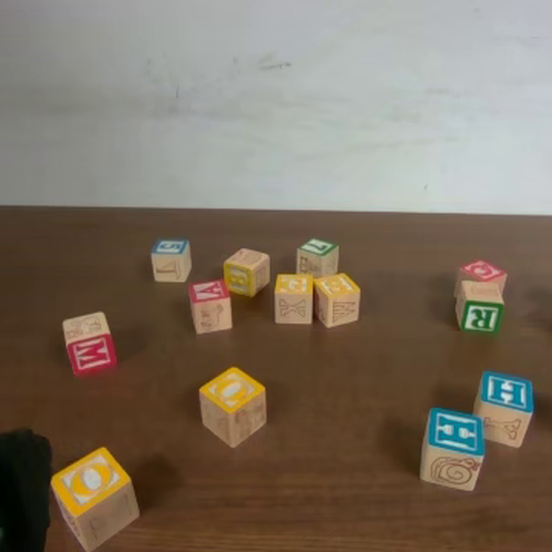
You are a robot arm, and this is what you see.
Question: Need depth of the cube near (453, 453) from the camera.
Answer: 10.6 in

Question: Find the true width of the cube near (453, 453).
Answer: 1.2 in

